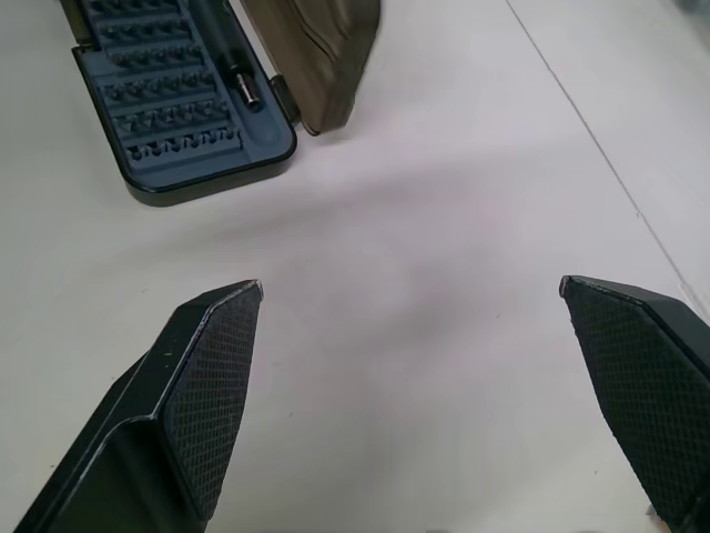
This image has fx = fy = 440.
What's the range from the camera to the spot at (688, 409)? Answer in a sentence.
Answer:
It's roughly 2.5 in from the lens.
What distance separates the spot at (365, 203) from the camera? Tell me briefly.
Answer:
Close to 8.5 in.
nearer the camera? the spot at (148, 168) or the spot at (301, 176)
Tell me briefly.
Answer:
The spot at (148, 168), I think.
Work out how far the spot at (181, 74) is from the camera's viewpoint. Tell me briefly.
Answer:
About 7.8 in.
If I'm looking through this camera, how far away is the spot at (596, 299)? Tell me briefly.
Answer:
Close to 3.5 in.
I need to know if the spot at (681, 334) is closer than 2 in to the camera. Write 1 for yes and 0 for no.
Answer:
0
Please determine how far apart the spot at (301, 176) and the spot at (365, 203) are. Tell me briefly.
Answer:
1.3 in
